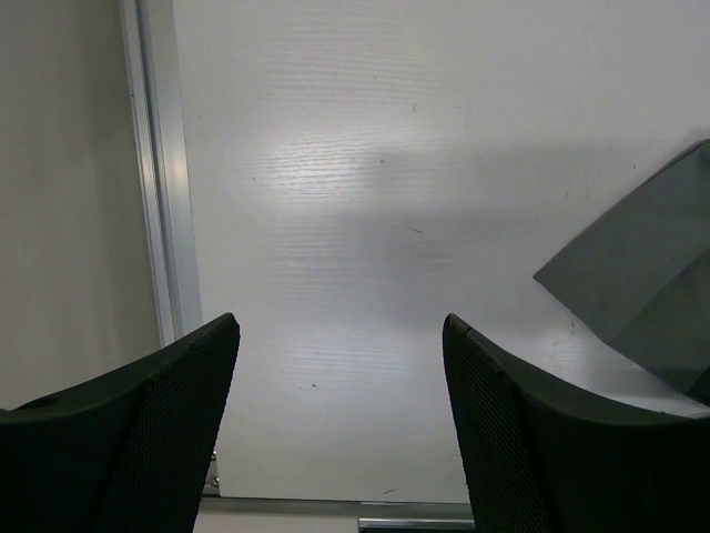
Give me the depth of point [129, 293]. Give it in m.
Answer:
0.37
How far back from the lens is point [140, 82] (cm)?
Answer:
33
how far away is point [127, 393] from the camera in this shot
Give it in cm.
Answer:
8
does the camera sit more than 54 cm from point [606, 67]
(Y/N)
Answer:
N.
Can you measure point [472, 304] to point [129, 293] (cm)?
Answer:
29
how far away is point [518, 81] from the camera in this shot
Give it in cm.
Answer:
31
